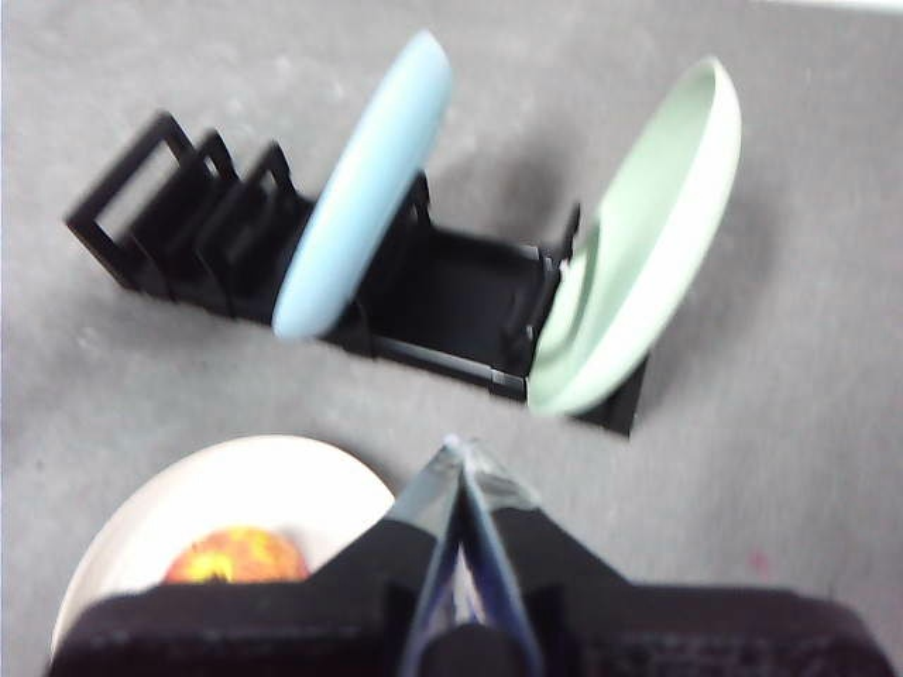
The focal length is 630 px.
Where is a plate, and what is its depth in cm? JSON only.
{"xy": [213, 492], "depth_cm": 39.2}
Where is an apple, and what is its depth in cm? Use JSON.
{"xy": [236, 556], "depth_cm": 31.1}
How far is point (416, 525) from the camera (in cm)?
9.3
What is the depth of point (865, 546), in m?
0.343
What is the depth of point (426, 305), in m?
0.457
